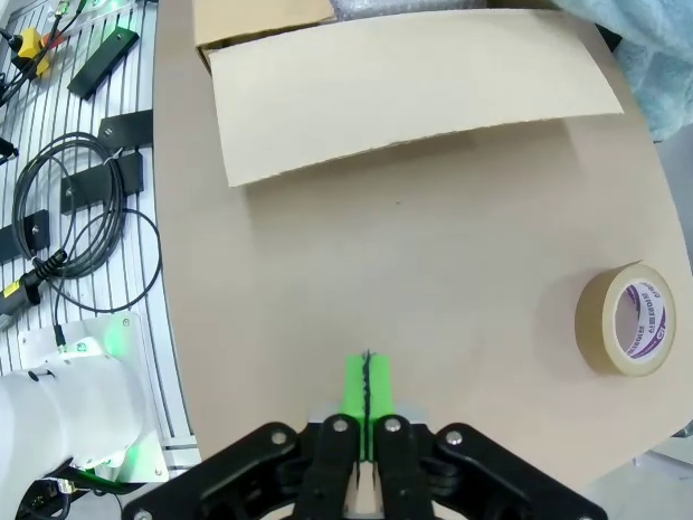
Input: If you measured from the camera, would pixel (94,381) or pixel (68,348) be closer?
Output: pixel (94,381)
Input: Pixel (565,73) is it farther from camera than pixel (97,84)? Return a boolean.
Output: False
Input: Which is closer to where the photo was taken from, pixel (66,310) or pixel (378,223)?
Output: pixel (378,223)
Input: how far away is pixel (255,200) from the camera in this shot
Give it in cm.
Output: 37.1
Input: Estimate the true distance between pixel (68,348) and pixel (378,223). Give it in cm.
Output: 45.0
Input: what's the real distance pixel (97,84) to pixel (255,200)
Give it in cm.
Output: 46.3
